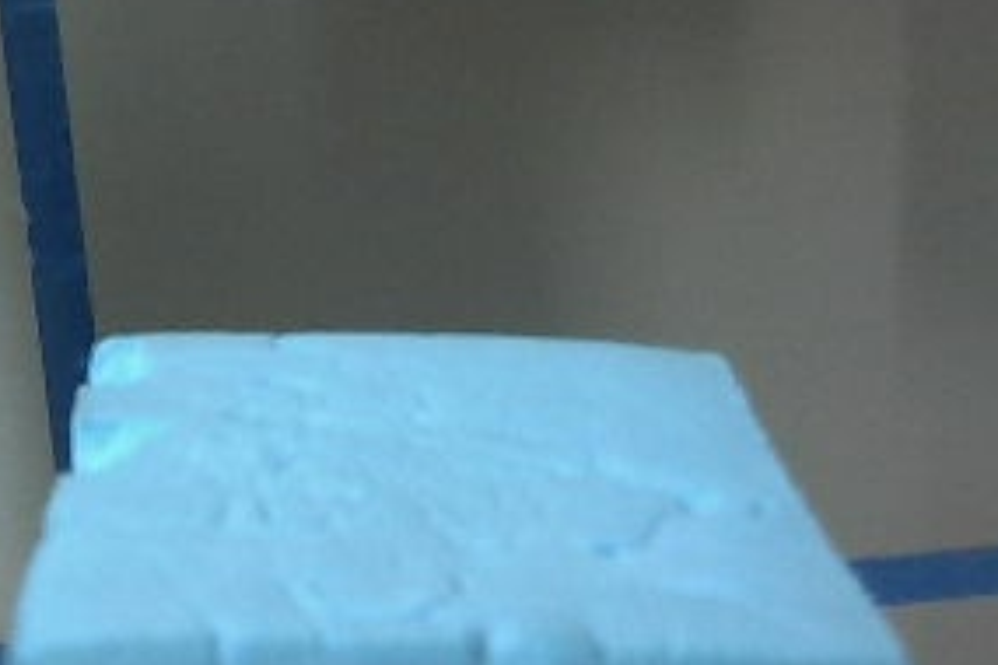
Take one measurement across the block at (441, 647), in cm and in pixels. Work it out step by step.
Physical size ~ 5.9 cm
Endpoints: (12, 647), (898, 647)
Size in the image = 898 - 12 = 886 px
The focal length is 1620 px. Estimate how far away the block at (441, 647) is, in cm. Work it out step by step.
Distance from the camera = focal length * physical size / size in the image = 1620 * 5.9 / 886 = 10.8 cm
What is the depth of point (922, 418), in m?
0.293
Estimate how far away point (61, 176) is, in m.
0.282
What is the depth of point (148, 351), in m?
0.147
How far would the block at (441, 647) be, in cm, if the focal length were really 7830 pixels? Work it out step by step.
Distance from the camera = focal length * physical size / size in the image = 7830 * 5.9 / 886 = 52.1 cm
